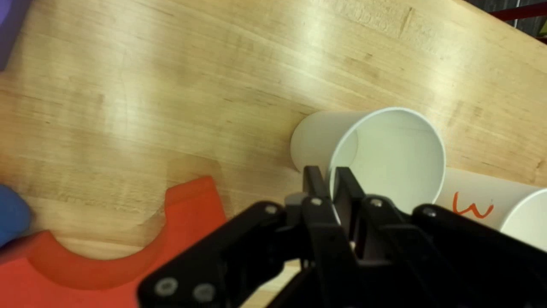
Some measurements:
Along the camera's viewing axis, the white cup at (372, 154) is 0.242 m out.
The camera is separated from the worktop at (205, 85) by 0.220 m.
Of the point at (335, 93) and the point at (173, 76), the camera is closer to the point at (173, 76).
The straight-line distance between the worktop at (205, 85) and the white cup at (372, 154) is 0.135 m.
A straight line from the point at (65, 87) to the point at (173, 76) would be 0.066 m long.
